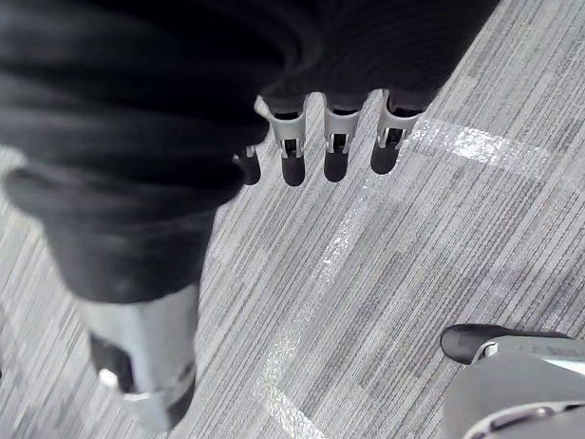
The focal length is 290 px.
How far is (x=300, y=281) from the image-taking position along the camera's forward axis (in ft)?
2.099

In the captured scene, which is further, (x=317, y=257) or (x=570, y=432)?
(x=317, y=257)

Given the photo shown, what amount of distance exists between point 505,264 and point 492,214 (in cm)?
8.8

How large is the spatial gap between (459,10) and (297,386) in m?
0.667

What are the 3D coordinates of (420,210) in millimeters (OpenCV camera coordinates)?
(246, -17, 564)

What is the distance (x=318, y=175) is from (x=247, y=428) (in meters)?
0.589

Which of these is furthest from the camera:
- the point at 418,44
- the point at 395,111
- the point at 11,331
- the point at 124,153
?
the point at 11,331

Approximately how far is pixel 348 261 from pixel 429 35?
55.6 centimetres

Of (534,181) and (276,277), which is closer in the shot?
(534,181)

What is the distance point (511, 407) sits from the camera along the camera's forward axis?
6.49 inches

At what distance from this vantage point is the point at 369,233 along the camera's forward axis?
595 mm

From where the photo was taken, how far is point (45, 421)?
0.969m

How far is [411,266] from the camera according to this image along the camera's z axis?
0.552 m

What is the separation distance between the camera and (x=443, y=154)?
564mm

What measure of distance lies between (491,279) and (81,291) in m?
0.587

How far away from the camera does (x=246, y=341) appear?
0.668 m

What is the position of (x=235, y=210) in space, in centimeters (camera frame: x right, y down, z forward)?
(-15.1, -2.4, 76.4)

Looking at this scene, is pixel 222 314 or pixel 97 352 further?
pixel 222 314

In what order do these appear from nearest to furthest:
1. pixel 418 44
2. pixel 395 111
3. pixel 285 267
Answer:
pixel 418 44
pixel 395 111
pixel 285 267

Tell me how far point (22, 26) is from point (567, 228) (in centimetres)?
63.9

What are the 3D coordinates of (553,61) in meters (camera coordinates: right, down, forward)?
(0.453, -0.275, 0.514)

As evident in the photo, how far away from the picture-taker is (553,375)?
0.184 meters

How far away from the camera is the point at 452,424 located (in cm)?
19.7
